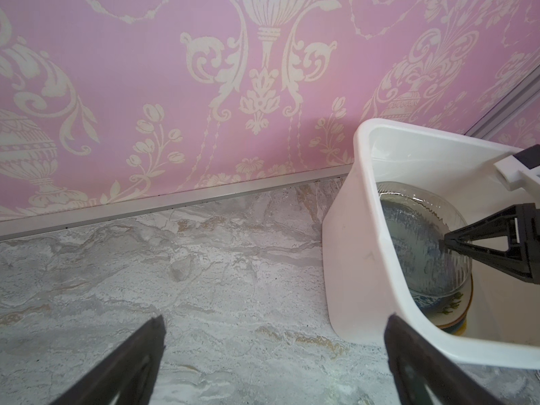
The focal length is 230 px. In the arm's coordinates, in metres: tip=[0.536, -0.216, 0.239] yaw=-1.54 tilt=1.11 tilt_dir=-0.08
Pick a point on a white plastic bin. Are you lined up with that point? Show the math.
White plastic bin: at (406, 156)
Spot straight below the gripper: (236, 359)
Gap right in the image ≈ 0.195 m
Gap up in the image ≈ 0.205 m
Image right, in the arm's axes = (cos(yaw), sin(yaw)) = (cos(-1.54), sin(-1.54)) = (0.031, -1.000)
Image up, in the arm's axes = (-sin(yaw), cos(yaw)) = (1.000, 0.031)
Move = gap right × image right + gap up × image up = 0.195 × (0.031, -1.000) + 0.205 × (1.000, 0.031) = (0.211, -0.189) m
Goal = tip + move = (0.536, -0.216) + (0.211, -0.189) = (0.747, -0.405) m
Distance to move = √(0.211² + (-0.189)²) = 0.283 m
Lined up (within 0.02 m)? 0.283 ≥ 0.02, so no
